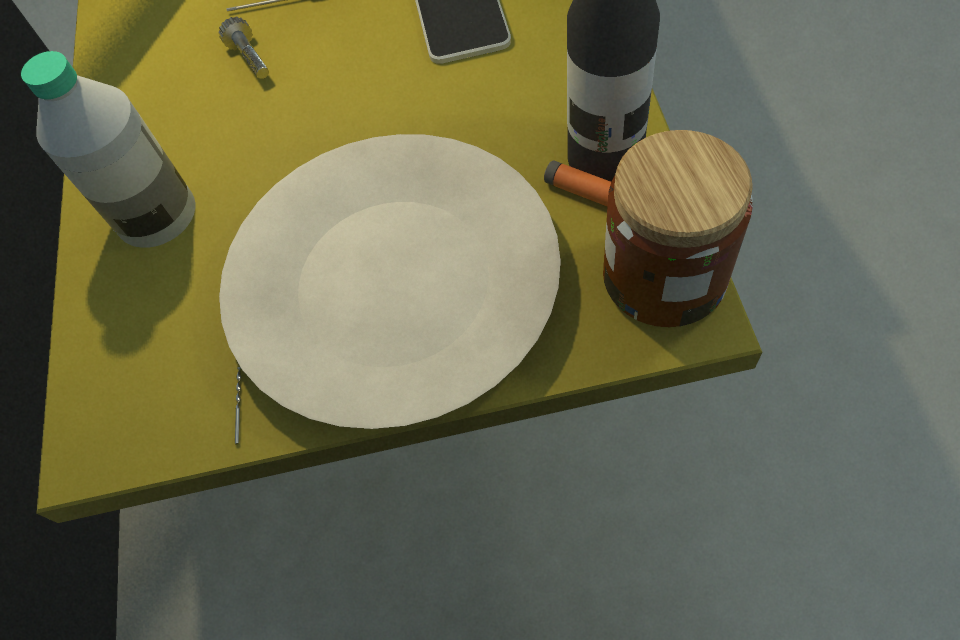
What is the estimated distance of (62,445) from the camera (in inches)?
22.25

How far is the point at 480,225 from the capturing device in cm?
61.2

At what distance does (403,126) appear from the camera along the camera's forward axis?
26.64 inches

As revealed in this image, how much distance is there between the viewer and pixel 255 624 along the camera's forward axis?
1.101 m

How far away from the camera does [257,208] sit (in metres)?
0.621

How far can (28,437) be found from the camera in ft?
3.312

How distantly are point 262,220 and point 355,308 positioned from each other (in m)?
0.107

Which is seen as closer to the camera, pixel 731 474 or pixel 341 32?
pixel 341 32

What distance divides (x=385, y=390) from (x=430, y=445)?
0.667m

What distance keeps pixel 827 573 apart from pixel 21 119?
51.05 inches

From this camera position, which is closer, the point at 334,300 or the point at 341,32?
the point at 334,300

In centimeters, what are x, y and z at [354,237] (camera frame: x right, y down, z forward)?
(-9.8, -6.4, 62.1)

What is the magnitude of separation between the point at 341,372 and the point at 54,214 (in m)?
0.860

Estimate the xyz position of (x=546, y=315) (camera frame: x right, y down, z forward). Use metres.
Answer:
(0.046, -0.003, 0.550)

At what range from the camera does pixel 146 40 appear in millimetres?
761

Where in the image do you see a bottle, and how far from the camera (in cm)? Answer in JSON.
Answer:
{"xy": [108, 153], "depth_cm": 55.3}

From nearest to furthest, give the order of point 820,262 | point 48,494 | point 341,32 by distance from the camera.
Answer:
point 48,494 < point 341,32 < point 820,262

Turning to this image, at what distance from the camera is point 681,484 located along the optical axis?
1135 millimetres
